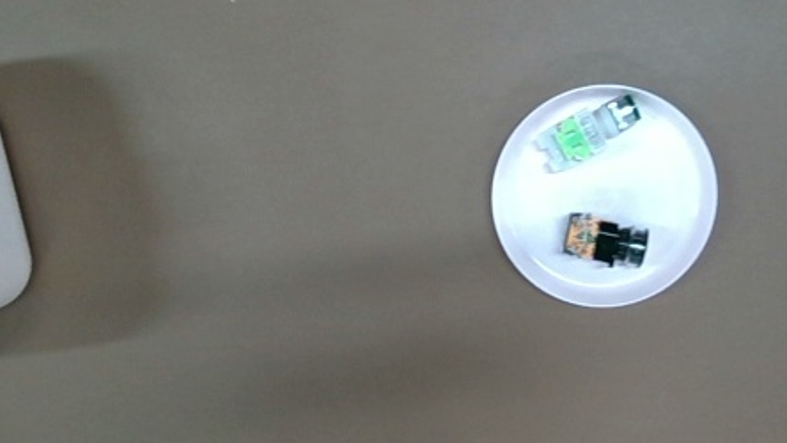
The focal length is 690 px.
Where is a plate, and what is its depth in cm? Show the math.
Location: (653, 181)
Edges: (491, 196), (716, 196)
Size in pixels = 716 - 491 = 225 px
Real size ≈ 18.6 cm
Depth = focal length * real size / size in pixels = 690 * 18.6 / 225 = 57.0 cm
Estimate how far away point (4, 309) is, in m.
0.629
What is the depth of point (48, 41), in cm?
58.6
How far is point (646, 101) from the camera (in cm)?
55.4
